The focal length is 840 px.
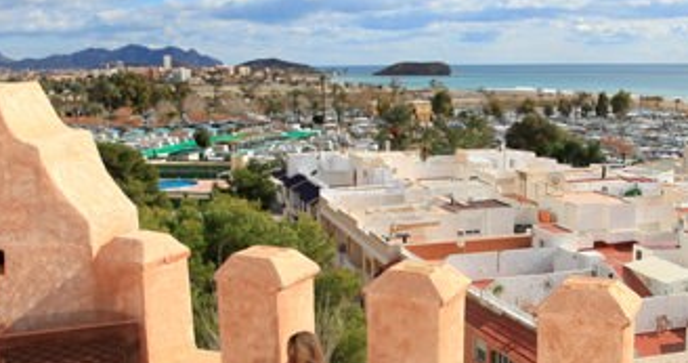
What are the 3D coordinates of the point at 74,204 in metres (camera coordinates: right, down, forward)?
(-1.56, 0.14, 5.13)

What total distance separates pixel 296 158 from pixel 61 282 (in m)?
49.6

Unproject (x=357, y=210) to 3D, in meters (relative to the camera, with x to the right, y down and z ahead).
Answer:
(0.70, 1.30, 37.02)

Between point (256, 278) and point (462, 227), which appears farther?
point (462, 227)

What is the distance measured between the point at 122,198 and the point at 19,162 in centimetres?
78

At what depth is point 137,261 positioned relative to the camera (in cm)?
513

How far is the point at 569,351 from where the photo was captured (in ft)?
13.6

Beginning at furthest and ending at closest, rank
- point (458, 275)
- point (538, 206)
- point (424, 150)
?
1. point (424, 150)
2. point (538, 206)
3. point (458, 275)

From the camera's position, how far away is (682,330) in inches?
848

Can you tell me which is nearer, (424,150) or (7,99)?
(7,99)

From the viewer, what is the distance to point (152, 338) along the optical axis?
5362 millimetres

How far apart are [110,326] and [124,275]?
305mm

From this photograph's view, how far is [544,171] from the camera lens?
43771mm

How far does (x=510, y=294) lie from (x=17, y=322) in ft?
65.4

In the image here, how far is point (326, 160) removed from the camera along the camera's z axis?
171ft

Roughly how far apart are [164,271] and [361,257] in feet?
89.7

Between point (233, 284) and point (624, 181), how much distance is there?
1592 inches

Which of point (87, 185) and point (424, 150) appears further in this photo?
point (424, 150)

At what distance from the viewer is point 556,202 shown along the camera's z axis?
34.4 meters

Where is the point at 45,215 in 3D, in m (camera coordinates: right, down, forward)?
(-1.72, 0.20, 5.13)

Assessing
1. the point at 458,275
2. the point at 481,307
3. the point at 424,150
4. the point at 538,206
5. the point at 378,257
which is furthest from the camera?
the point at 424,150

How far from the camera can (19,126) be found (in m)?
5.11

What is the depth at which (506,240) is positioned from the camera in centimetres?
3132
